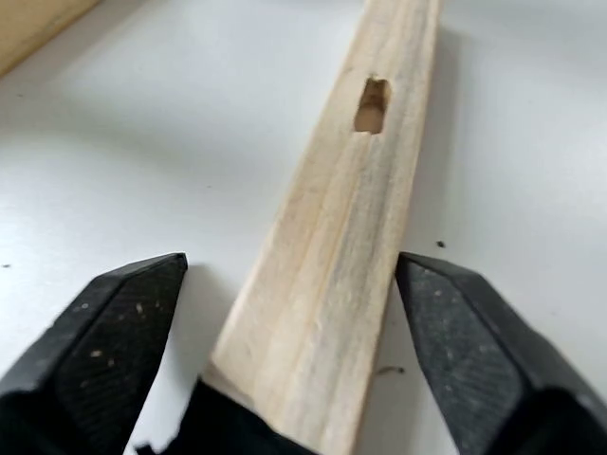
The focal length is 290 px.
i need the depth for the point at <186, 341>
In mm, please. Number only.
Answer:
92
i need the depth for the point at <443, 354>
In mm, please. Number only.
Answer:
66
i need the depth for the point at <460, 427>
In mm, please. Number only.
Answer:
61
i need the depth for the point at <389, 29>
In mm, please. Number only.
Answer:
130
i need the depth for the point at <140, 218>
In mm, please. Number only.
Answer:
107
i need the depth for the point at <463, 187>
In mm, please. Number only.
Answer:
124
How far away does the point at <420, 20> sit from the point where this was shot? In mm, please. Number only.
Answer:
132
